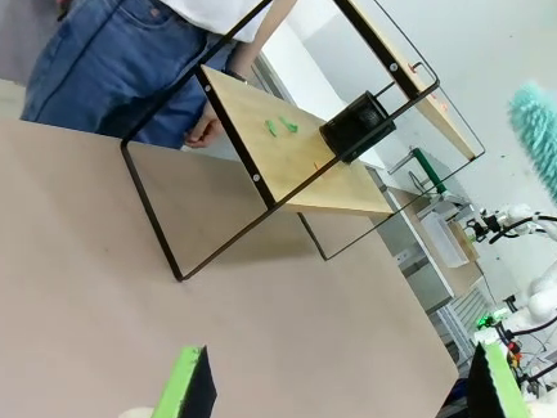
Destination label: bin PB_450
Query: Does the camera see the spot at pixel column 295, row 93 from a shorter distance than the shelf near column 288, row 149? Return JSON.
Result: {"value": false}
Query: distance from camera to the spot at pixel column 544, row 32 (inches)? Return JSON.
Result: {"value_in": 116.9}
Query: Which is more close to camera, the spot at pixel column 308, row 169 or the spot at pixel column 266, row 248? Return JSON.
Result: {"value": "spot at pixel column 308, row 169"}
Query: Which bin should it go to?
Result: It should go to bin PB_450.
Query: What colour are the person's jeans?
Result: The jeans are blue.
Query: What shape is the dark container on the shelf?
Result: It is roughly cylindrical.
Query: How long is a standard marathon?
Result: A standard marathon is about 42.2 kilometres long.
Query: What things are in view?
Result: There is a table, a shelf rack with a black container and small green items on it, a person, a fluffy duster-like object, robot arms and gripper fingers.
